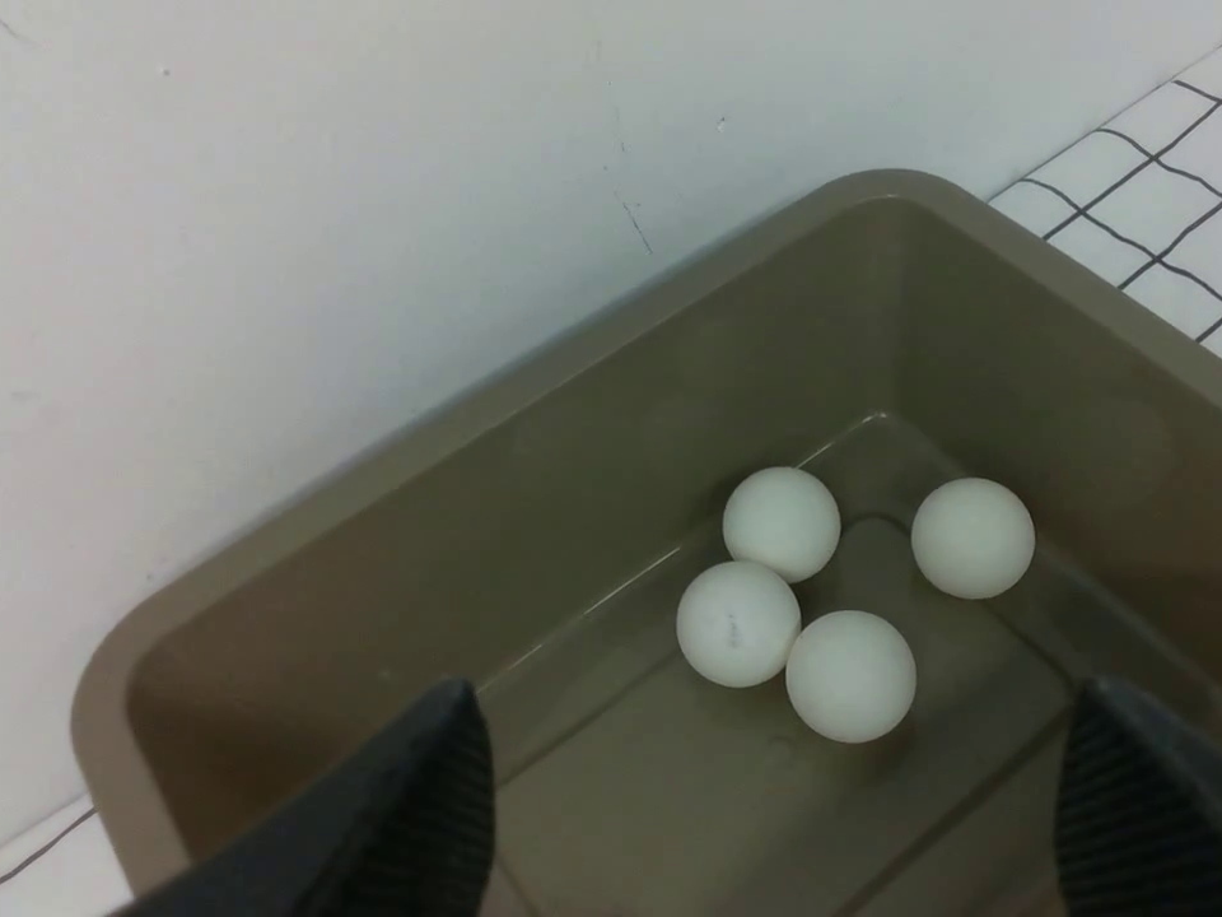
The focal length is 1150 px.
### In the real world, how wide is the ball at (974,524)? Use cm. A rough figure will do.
approximately 4 cm

